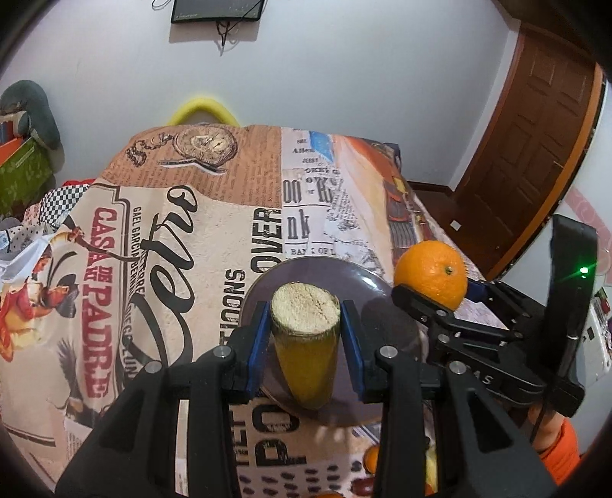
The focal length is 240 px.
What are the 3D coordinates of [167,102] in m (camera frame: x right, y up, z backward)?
(-0.669, 0.695, -0.826)

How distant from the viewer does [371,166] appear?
0.451 meters

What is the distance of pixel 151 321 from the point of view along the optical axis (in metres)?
0.186

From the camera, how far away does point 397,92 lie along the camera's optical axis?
3.698 feet

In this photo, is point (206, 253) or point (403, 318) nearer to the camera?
point (403, 318)

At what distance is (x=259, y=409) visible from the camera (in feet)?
0.524

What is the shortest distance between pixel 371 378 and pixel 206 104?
120.1 cm

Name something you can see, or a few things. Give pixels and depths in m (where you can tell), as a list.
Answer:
- dark purple plate [367, 307]: 0.259 m
- brown door [536, 160]
- orange [430, 273]: 0.155 m
- printed newspaper-pattern cloth [172, 237]: 0.249 m

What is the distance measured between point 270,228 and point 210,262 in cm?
10.1

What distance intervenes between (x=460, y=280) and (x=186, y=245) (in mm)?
288

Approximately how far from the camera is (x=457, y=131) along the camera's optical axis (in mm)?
1464

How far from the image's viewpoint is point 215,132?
41.8 cm

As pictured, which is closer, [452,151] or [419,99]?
[419,99]

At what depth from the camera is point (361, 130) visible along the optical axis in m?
1.293

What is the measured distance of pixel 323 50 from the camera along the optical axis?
0.864 meters

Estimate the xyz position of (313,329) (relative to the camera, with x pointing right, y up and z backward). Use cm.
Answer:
(0.3, -3.6, -10.0)

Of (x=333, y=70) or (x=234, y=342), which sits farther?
(x=333, y=70)

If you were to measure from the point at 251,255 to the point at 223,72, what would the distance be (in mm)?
1033
